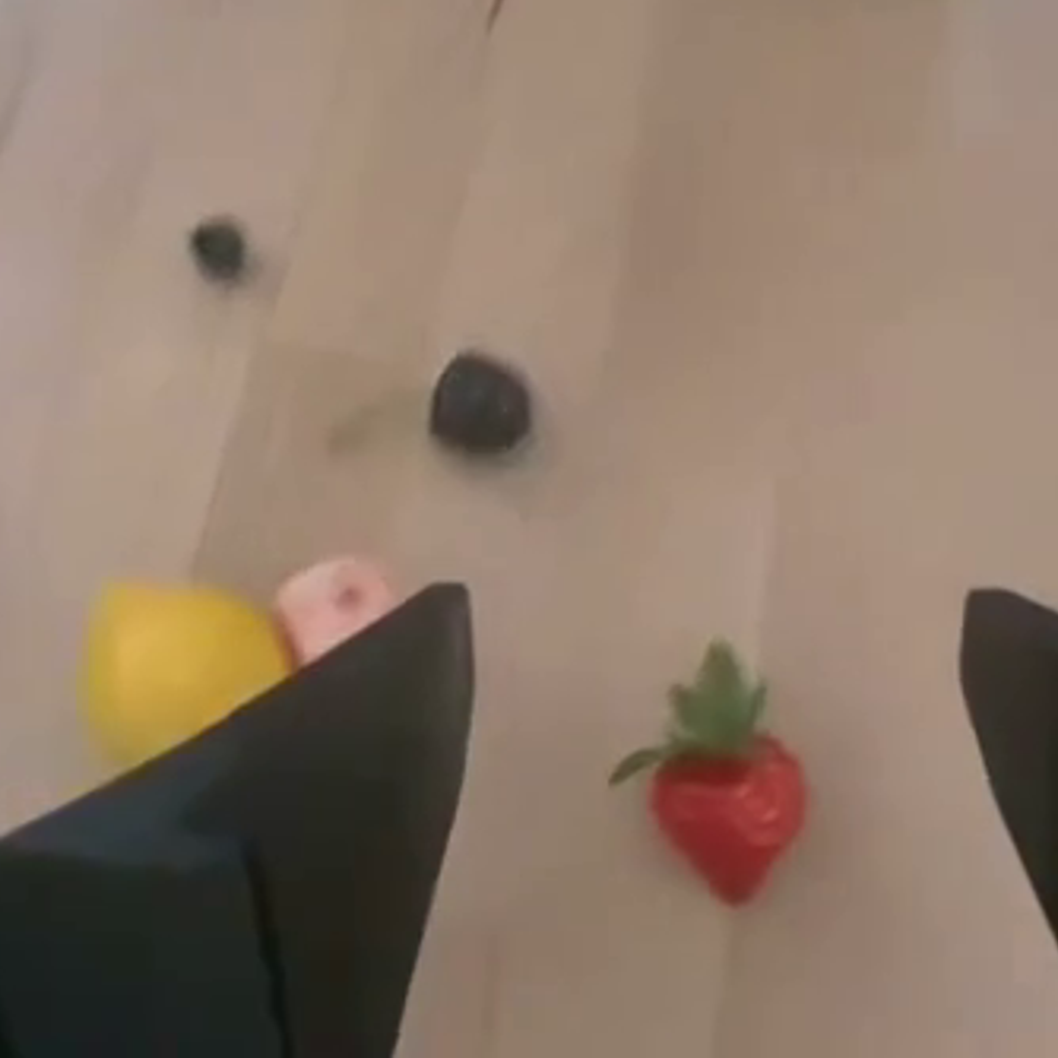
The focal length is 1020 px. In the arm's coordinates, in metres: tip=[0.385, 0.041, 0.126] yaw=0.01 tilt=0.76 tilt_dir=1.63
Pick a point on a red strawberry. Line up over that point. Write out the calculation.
Red strawberry: pixel (726, 806)
Where the gripper would land: (678, 771)
Error right in the picture ≈ 0.010 m
Error up in the picture ≈ -0.007 m
Picture right, in the arm's axes = (cos(yaw), sin(yaw)) = (cos(0.01), sin(0.01)) = (1.000, 0.010)
Picture up, in the arm's axes = (-sin(yaw), cos(yaw)) = (-0.010, 1.000)
Move = error right · picture right + error up · picture up = 0.010 · (1.000, 0.010) + (-0.007) · (-0.010, 1.000) = (0.010, -0.007) m
New position = tip + move = (0.385, 0.041) + (0.010, -0.007) = (0.395, 0.034) m
Length of the move = √(0.010² + (-0.007)²) = 0.012 m
Already lined up (within 0.02 m)? 0.012 < 0.02, so yes
